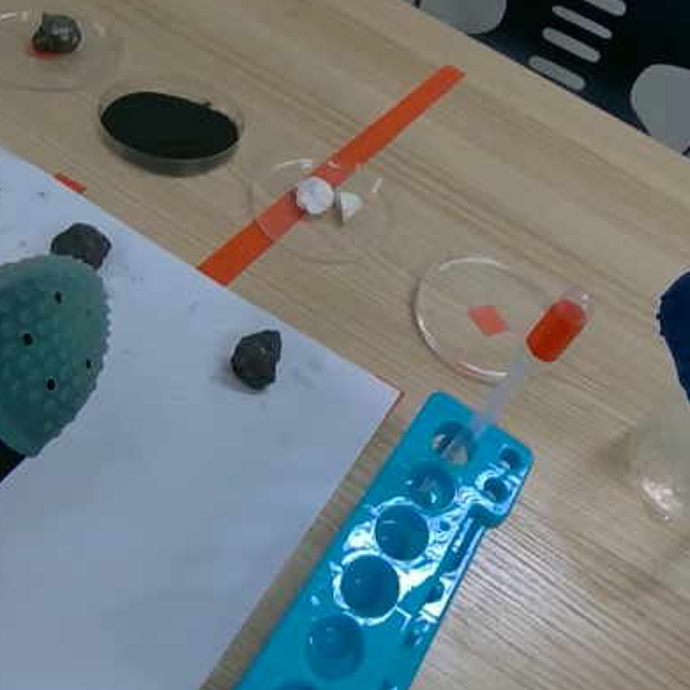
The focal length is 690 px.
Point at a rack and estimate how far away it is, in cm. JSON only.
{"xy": [396, 560], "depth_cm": 23.7}
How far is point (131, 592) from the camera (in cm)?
26.9
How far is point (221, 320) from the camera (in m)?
0.363
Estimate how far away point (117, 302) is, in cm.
35.0
